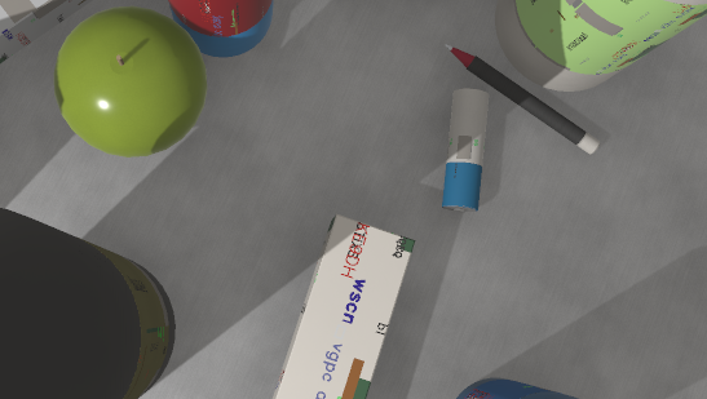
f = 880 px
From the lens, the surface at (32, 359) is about 23.8 cm away.
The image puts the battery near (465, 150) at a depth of 50.9 cm.
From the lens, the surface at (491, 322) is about 51.9 cm away.
